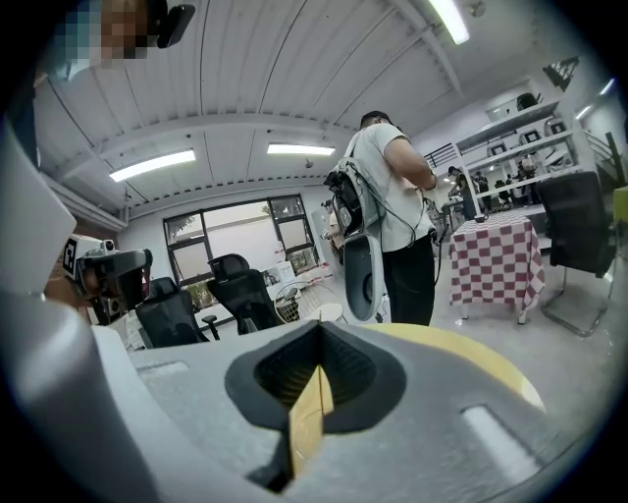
Which one is less deep in the scene, the spot at pixel column 216, row 222 or the spot at pixel column 363, row 198? Reply in plain English.
Of the two, the spot at pixel column 216, row 222 and the spot at pixel column 363, row 198, the one nearest the camera is the spot at pixel column 363, row 198.
Quick one: depth of the spot at pixel column 213, row 211? No need to be exact. Reply in plain English.
The spot at pixel column 213, row 211 lies at roughly 11 ft from the camera.
For my depth test, please say which of the spot at pixel column 206, row 161 and the spot at pixel column 240, row 250 is the farther object. Reply in plain English.
In terms of distance to the camera, between the spot at pixel column 206, row 161 and the spot at pixel column 240, row 250 the larger belongs to the spot at pixel column 240, row 250.
How far do you reckon the spot at pixel column 216, row 222 is from the spot at pixel column 213, row 211? No need to be exact. Reply in plain English.
The spot at pixel column 216, row 222 and the spot at pixel column 213, row 211 sit about 1 ft from each other.
Say how far the spot at pixel column 240, row 250 is from the spot at pixel column 206, row 161. No need to be exact. Reply in plain English.
The vector from the spot at pixel column 240, row 250 to the spot at pixel column 206, row 161 has a length of 7 ft.
checking depth order, the spot at pixel column 271, row 145 or the spot at pixel column 218, row 208 nearer the camera? Reply in plain English.
In the depth comparison of the spot at pixel column 271, row 145 and the spot at pixel column 218, row 208, the closer one is the spot at pixel column 271, row 145.
Estimate how far the spot at pixel column 363, row 198 lies from the spot at pixel column 218, row 208 in the physical scene. No need to be exact. Reply in plain English.
Going straight from the spot at pixel column 218, row 208 to the spot at pixel column 363, row 198 covers 13 ft.
